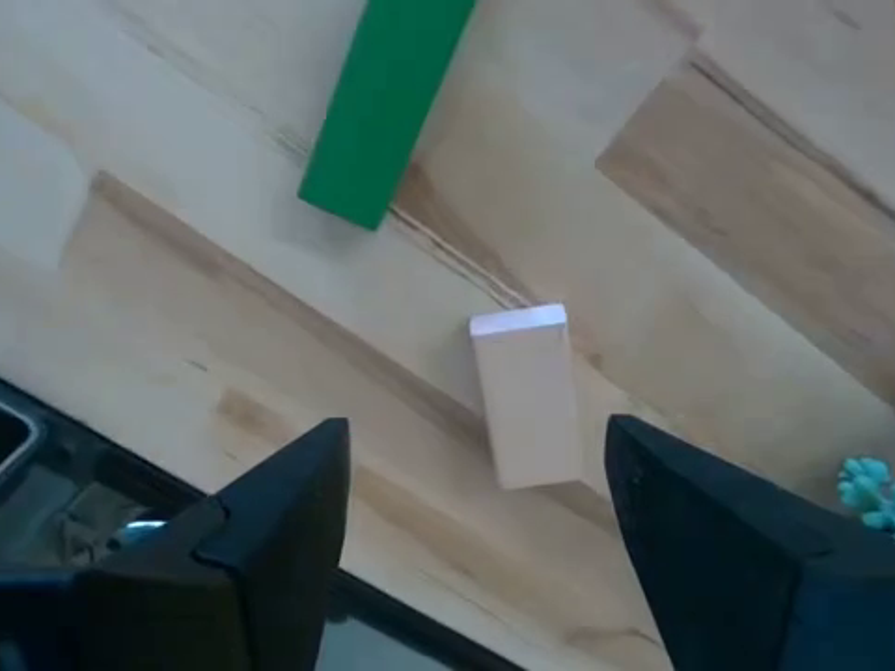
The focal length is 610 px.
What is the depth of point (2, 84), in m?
0.171
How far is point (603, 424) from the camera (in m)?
0.209
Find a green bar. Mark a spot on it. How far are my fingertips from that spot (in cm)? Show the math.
Where the fingertips would meet: at (484, 440), depth ≈ 10.9 cm
Green bar: at (409, 28), depth ≈ 15.0 cm
Ahead = object depth - fingertip depth = 15.0 - 10.9 = 4.1 cm
Right of the fingertips ≈ -1.5 cm
Down from the fingertips ≈ -9.5 cm
Distance = sqrt(ahead^2 + right^2 + down^2) = sqrt(4.1^2 + (-1.5)^2 + (-9.5)^2) = 10.5 cm
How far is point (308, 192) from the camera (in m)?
0.169
